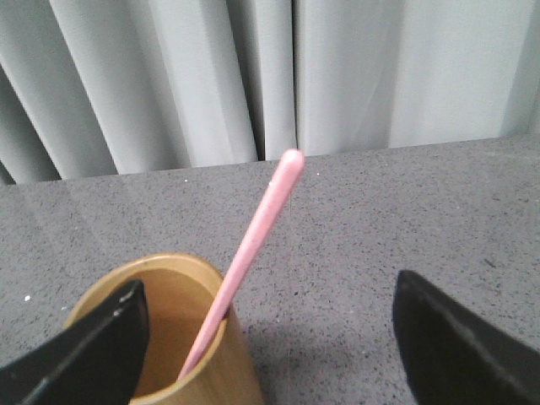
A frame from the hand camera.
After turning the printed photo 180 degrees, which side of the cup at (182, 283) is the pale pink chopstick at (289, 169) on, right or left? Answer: left
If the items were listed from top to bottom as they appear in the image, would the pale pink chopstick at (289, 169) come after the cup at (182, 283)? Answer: no
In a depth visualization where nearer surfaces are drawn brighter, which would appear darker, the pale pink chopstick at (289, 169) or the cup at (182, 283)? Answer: the cup
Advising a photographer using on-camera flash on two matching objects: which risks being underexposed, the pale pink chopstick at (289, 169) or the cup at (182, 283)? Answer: the cup
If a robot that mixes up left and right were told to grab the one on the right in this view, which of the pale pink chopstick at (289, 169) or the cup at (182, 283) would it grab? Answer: the cup
